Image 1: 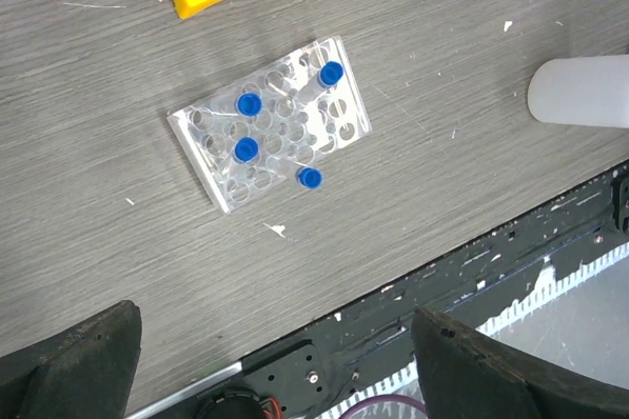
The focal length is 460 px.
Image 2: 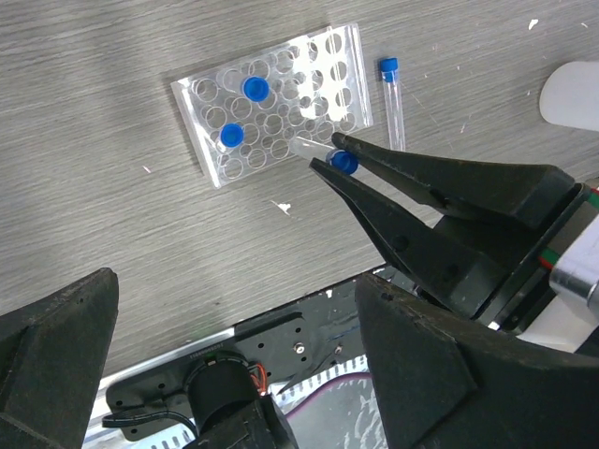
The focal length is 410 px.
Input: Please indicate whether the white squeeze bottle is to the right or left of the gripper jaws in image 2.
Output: Right.
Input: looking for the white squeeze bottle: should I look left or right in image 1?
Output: Right.
